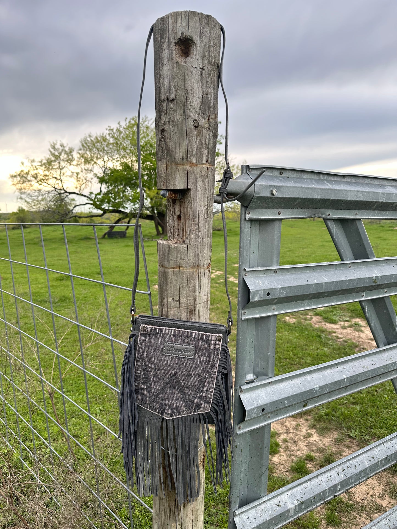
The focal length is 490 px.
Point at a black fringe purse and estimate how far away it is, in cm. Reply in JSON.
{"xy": [174, 385], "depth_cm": 94.0}
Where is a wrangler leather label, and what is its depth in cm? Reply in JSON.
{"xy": [178, 349], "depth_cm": 94.1}
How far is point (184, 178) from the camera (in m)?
0.94
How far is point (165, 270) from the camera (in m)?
0.99
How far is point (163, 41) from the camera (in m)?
0.92
